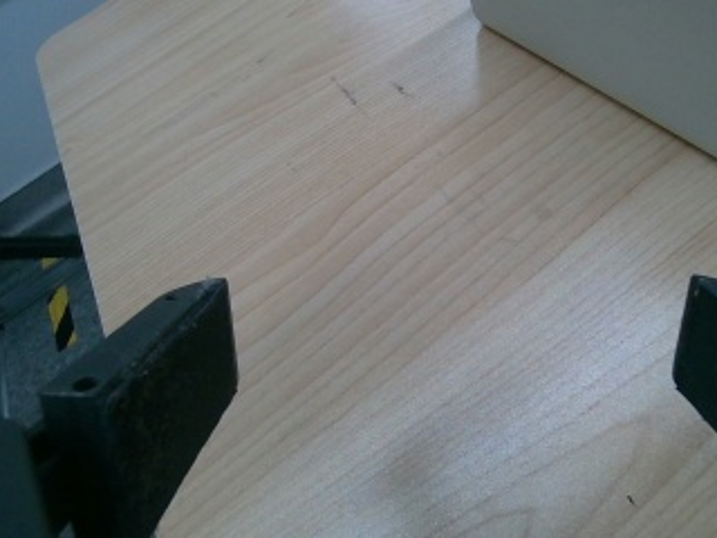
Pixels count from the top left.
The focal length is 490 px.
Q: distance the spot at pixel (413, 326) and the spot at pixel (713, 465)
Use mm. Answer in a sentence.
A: The segment joining the spot at pixel (413, 326) and the spot at pixel (713, 465) has a length of 92mm.
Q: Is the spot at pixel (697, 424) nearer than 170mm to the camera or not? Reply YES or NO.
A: YES
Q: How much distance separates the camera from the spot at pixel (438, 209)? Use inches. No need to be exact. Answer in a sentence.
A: Looking through the camera, the spot at pixel (438, 209) is about 7in away.
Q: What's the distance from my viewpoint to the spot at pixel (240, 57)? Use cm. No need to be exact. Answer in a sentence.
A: The camera sees the spot at pixel (240, 57) at a depth of 29cm.
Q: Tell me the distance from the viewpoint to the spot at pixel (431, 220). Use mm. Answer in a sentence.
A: The z-distance from the camera to the spot at pixel (431, 220) is 184mm.
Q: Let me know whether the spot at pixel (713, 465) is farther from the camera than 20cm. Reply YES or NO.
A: NO
